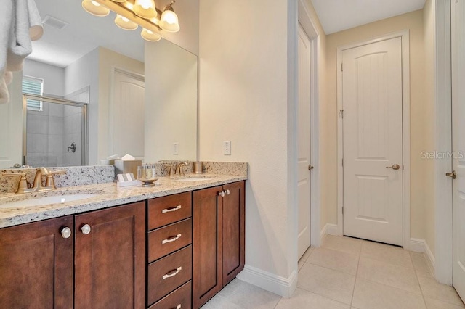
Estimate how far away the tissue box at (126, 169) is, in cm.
148.9
